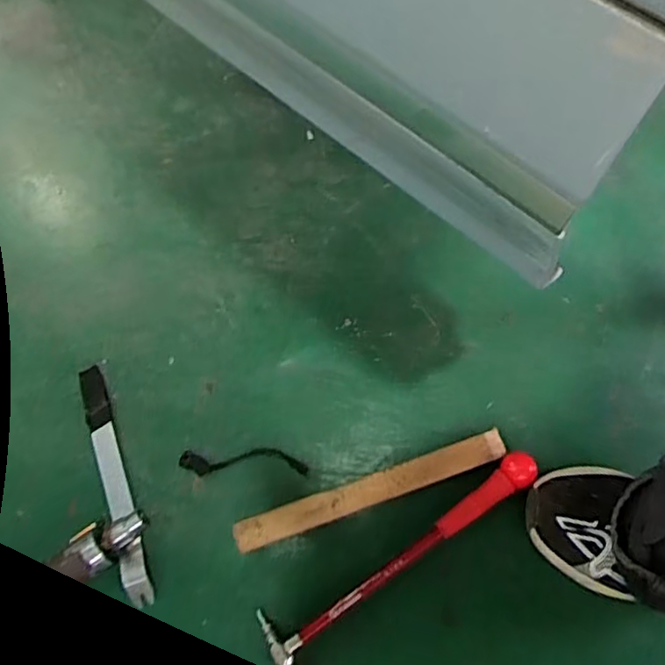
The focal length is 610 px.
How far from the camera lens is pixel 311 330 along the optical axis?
2.179 ft

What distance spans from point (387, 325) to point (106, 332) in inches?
12.12

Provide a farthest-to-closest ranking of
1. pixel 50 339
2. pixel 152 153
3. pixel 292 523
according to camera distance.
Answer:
pixel 152 153 → pixel 50 339 → pixel 292 523

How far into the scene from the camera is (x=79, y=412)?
62.1cm

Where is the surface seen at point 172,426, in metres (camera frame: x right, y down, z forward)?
(-0.165, 0.097, 0.627)

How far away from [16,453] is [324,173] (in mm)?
447

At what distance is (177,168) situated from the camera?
2.324ft

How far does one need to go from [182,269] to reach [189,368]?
0.12 meters

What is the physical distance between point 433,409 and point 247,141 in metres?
0.38

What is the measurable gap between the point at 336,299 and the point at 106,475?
299 mm

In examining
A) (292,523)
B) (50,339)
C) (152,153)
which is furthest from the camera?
(152,153)

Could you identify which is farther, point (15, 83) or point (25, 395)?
point (15, 83)

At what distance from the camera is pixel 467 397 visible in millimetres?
652

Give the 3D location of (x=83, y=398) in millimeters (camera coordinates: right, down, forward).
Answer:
(-257, 68, 627)

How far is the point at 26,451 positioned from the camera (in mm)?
587

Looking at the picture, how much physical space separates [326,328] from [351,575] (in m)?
0.25

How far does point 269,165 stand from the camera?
0.72 meters

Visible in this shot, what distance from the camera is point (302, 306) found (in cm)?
67.1

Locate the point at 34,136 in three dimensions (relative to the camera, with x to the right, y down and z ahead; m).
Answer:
(-0.356, -0.234, 0.725)

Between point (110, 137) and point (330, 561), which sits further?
point (110, 137)

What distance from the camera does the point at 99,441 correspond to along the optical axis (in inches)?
24.16

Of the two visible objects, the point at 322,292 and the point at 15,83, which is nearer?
the point at 322,292

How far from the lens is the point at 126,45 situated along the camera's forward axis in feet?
2.52
